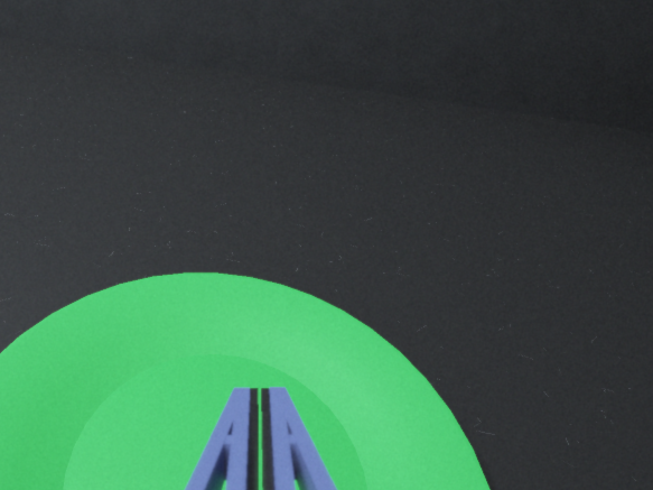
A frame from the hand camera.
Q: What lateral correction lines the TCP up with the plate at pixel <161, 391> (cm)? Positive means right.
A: -5.7
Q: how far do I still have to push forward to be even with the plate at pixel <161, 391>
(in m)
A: 0.152
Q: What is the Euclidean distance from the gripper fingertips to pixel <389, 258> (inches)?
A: 13.6
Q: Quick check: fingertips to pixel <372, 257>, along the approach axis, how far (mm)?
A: 319
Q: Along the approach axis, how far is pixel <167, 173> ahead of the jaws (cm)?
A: 39.2
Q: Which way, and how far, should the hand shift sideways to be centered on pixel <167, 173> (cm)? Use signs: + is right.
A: -9.7
